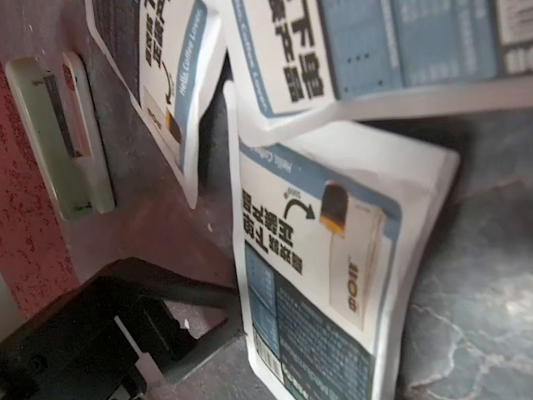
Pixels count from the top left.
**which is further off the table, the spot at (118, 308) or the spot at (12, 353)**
The spot at (12, 353) is higher.

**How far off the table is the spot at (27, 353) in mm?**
It's 85 mm up.

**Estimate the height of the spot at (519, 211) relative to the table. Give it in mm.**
It's 0 mm up.

